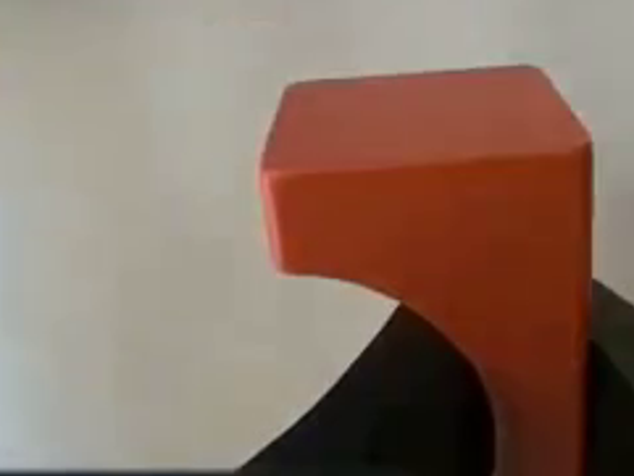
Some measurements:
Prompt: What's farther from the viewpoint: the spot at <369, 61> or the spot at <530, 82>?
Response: Probably the spot at <369, 61>.

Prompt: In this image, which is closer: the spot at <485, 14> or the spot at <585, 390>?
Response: The spot at <585, 390>, it seems.

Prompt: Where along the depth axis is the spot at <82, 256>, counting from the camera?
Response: That's 21.7 centimeters.

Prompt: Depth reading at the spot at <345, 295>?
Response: That's 18.5 centimeters.

